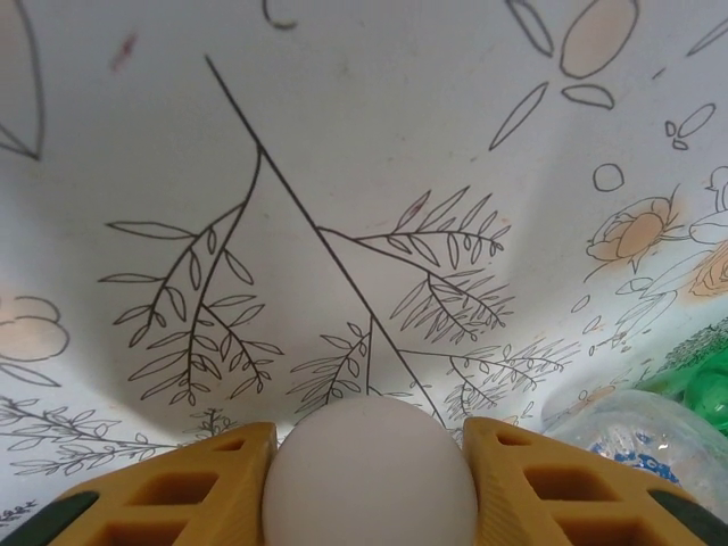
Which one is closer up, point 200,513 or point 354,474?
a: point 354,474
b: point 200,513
b: point 200,513
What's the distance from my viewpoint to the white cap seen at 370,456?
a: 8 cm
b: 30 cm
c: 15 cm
a: 8 cm
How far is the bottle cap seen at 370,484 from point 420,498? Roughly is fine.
1 cm
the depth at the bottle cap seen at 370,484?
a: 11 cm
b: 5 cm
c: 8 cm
c: 8 cm
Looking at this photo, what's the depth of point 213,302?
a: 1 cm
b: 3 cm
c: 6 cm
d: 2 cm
c: 6 cm
